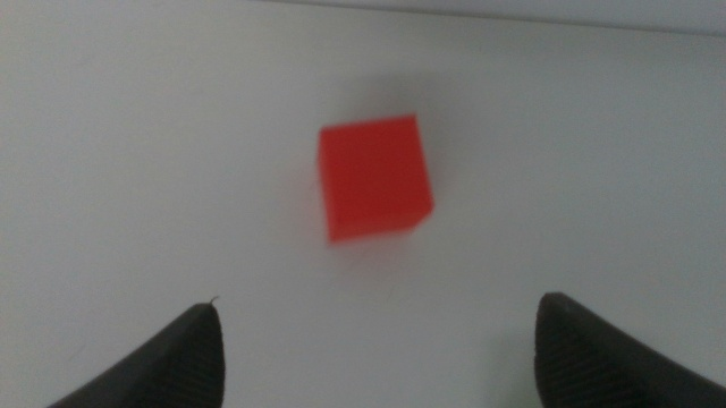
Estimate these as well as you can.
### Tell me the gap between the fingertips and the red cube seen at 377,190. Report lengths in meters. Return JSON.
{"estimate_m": 0.134}

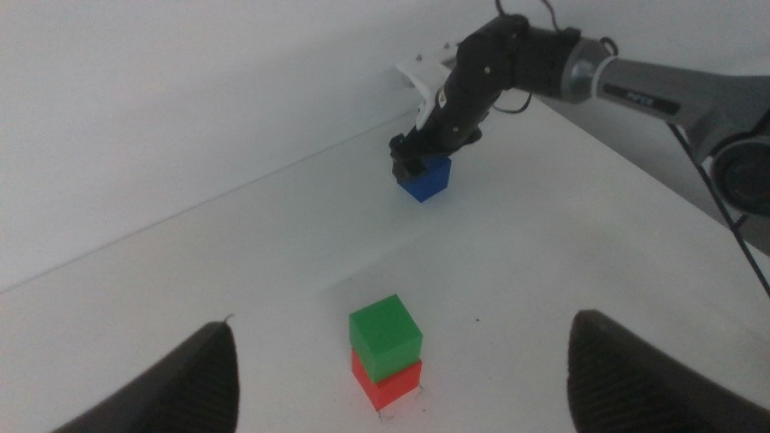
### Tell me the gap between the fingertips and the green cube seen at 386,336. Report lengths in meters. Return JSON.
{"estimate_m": 0.373}

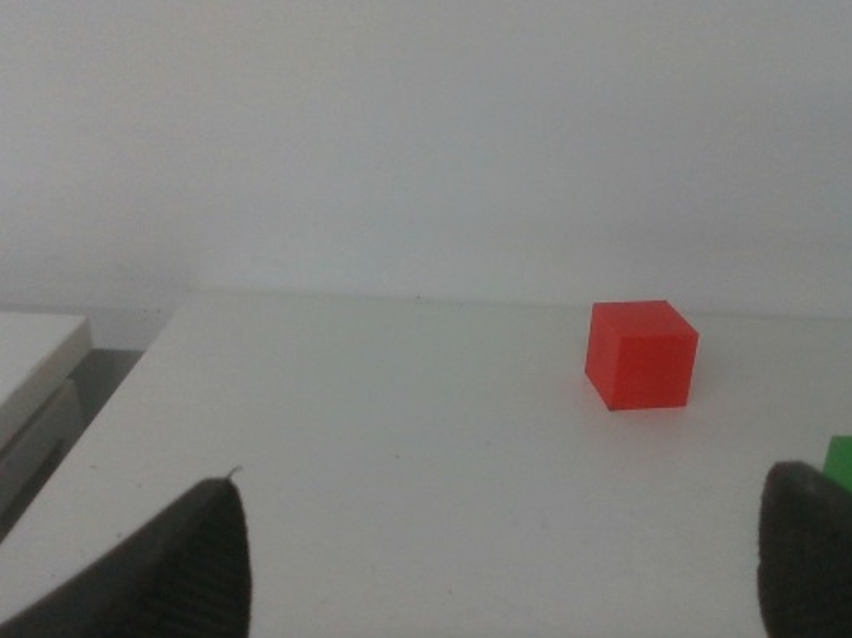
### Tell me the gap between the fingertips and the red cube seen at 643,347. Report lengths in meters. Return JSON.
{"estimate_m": 0.404}

